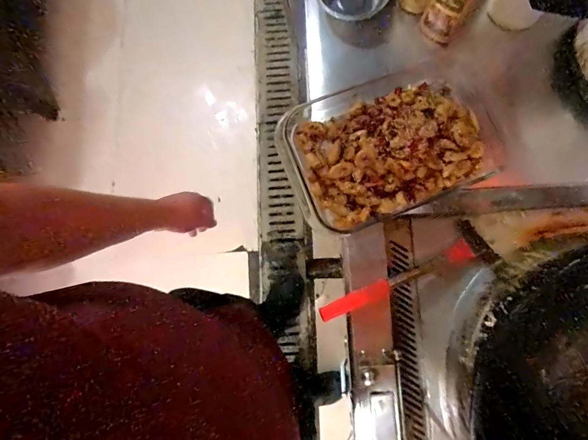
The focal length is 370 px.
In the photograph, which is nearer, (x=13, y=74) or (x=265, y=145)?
(x=13, y=74)

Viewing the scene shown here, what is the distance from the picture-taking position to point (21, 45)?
1.05m

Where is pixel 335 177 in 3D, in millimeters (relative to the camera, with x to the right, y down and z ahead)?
(74, -74, 621)

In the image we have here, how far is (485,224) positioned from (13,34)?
122.5 centimetres

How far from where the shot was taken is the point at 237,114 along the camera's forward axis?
4.846 ft

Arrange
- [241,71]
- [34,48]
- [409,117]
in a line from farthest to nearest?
[241,71] > [34,48] > [409,117]

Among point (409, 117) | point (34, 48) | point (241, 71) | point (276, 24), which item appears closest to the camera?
point (409, 117)

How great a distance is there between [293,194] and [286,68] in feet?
1.66

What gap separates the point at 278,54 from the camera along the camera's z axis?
1.46 meters

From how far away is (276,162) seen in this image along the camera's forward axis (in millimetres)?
1419

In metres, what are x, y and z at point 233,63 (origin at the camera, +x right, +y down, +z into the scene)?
(-0.286, -0.775, 1.839)

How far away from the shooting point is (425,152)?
0.60m

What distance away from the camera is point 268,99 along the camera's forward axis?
145.5 cm

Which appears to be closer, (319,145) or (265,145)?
(319,145)

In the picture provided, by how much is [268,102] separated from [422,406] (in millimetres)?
1184

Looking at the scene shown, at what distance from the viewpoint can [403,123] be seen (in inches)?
23.42

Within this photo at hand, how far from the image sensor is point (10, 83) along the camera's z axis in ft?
3.68

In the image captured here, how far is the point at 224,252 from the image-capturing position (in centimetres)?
142.2

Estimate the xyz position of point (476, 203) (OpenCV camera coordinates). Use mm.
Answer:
(352, -32, 666)

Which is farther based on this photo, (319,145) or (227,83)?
(227,83)

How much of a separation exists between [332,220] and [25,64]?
3.304ft

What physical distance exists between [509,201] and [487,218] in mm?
52

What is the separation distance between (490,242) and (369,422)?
1.261 feet
